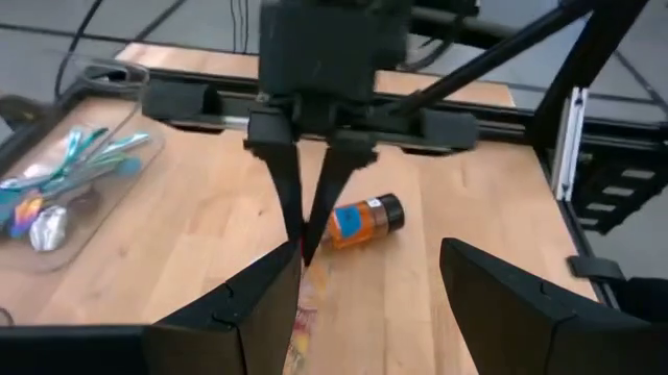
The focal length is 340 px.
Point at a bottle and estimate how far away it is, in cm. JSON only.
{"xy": [365, 220], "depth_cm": 36.1}
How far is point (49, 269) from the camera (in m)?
0.346
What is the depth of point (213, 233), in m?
0.386
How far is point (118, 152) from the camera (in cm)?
43.9
